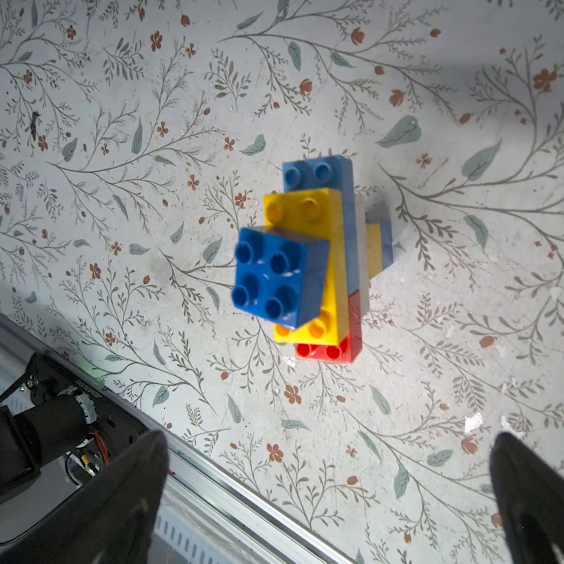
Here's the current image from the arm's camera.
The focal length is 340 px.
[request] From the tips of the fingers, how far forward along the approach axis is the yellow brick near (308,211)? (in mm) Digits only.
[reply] 74
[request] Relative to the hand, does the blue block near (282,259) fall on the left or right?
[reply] left
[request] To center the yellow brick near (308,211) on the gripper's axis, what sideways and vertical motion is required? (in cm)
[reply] 1.1 to the left / 4.1 up
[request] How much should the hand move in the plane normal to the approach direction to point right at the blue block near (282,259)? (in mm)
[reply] 20 to the left / 32 up
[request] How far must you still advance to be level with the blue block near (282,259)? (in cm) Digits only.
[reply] 4.9
